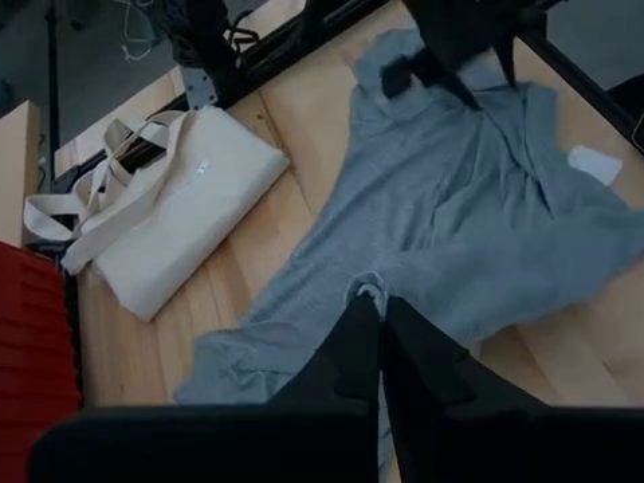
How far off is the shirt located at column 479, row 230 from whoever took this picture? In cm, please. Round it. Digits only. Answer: 45
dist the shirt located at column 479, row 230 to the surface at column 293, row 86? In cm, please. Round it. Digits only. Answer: 38
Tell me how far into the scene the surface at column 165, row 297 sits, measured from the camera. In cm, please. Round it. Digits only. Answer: 58
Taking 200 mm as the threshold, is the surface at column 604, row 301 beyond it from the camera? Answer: Yes
